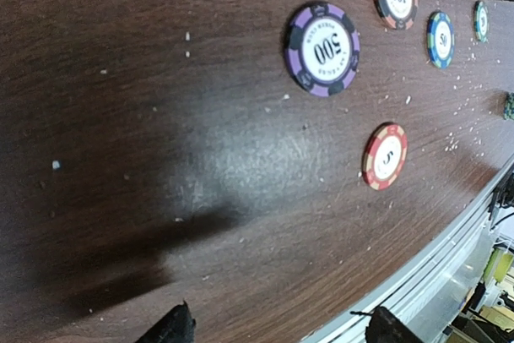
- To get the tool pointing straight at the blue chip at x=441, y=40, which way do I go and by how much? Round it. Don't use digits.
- Eleven centimetres right, eleven centimetres up
